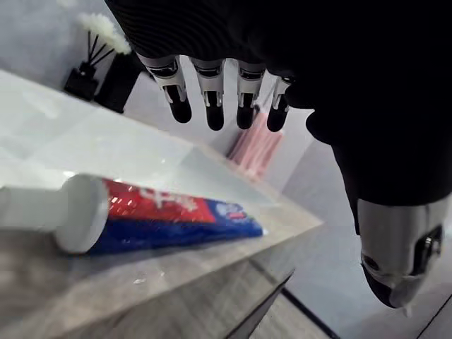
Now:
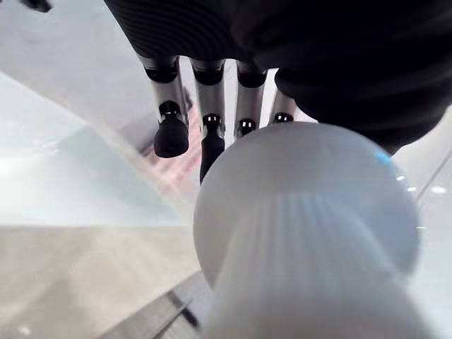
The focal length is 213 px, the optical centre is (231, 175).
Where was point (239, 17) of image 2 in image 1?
on the gripper
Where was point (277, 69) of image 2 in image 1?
on the gripper
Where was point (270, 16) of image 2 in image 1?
on the gripper
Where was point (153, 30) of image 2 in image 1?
on the gripper
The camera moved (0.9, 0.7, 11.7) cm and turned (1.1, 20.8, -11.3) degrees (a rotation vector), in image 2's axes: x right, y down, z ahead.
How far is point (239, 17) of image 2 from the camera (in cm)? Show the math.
In image 1: it moves with the camera, so can't triangulate
Depth ~ 5.6 cm
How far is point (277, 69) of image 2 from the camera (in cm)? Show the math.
In image 1: it moves with the camera, so can't triangulate
Depth ~ 6.6 cm
